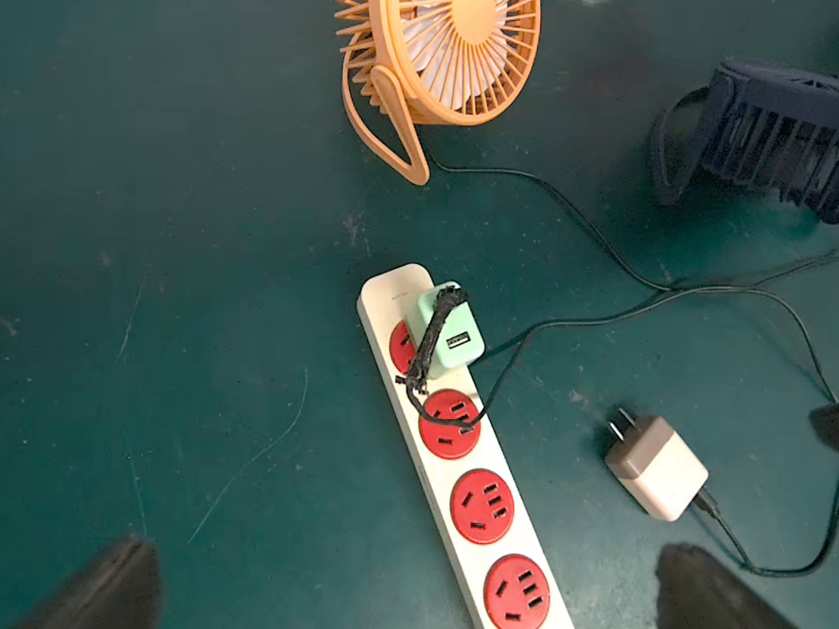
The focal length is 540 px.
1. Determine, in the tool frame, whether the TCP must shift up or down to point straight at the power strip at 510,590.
down
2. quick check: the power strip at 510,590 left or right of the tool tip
right
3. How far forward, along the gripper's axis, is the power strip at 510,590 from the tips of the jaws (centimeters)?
12.0 centimeters
